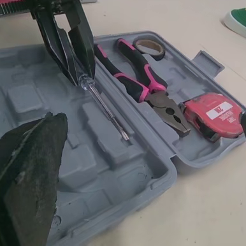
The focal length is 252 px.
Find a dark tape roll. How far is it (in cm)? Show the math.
Position in the image: (149, 46)
Opposite edges: (135, 40), (163, 55)
Apparent size = √((163 - 135)² + (55 - 40)²) = 32 px
Physical size ≈ 4.3 cm
Depth = focal length × physical size / apparent size = 252 × 4.3 / 32 = 33.9 cm
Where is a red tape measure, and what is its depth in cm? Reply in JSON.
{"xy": [213, 116], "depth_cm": 24.6}
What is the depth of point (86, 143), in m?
0.194
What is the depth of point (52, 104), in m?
0.215
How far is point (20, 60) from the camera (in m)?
0.248
